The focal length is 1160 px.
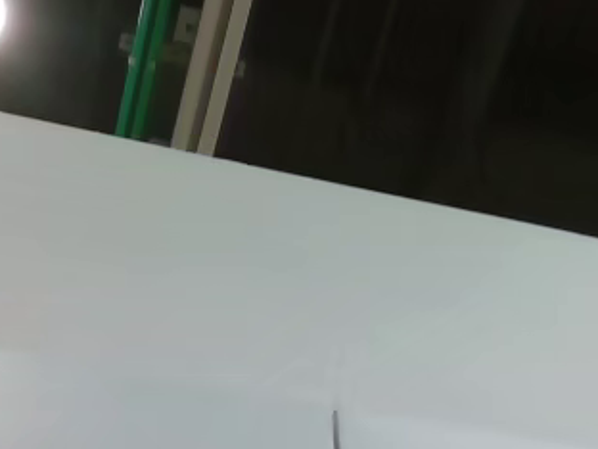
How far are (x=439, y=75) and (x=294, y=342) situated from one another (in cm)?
162.8

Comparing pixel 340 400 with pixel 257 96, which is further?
pixel 257 96

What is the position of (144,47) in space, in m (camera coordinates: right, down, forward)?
(-0.321, -0.370, 2.428)

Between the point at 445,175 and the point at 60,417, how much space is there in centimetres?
191.2

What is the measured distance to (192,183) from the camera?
1113 mm

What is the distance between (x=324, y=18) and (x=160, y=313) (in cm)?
156.3

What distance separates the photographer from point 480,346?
0.983 metres

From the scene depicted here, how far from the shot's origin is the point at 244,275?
0.988 m

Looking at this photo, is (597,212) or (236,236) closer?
(236,236)

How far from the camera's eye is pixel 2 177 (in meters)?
1.029

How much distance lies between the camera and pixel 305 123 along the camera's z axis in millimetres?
2526

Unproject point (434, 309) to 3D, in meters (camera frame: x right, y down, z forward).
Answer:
(0.118, 0.075, 1.016)

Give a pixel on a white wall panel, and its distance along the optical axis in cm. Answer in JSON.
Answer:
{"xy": [238, 367], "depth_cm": 87.3}

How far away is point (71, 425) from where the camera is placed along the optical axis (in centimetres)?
77.3

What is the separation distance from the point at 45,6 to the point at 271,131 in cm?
53.6

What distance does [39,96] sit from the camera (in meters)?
2.502

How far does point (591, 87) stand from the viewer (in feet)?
8.160

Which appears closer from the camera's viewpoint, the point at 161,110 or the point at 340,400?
the point at 340,400
